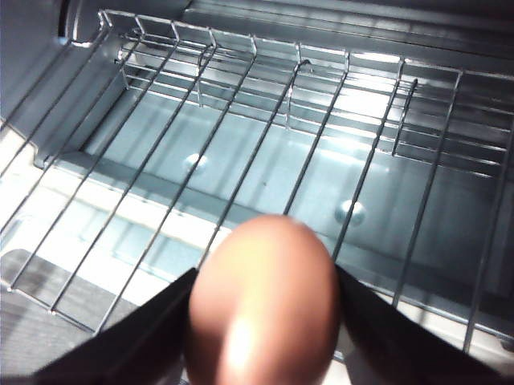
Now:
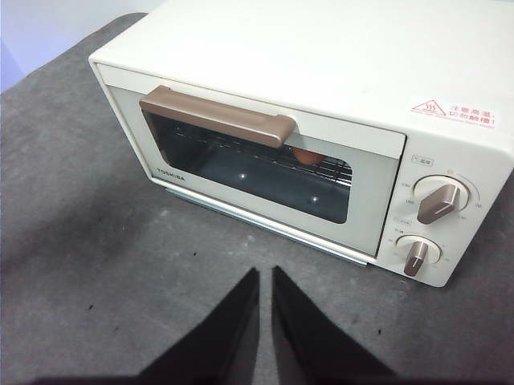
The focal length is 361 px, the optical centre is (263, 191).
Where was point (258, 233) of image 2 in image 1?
hidden
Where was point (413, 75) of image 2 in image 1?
out of view
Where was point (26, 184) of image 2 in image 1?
out of view
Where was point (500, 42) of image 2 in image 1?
out of view
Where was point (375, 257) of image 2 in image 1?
out of view
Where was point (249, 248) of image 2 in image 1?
hidden
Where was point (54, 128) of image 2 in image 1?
out of view
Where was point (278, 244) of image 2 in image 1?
hidden
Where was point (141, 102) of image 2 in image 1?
out of view
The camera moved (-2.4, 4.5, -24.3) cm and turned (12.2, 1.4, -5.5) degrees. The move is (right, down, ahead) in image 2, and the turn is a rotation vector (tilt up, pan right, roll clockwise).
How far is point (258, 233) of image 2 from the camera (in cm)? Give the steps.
Match in image 1: hidden, so can't triangulate
Depth by eye ≈ 43.6 cm
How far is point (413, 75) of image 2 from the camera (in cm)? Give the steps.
Match in image 1: out of view, so can't triangulate
Depth by eye ≈ 27.0 cm
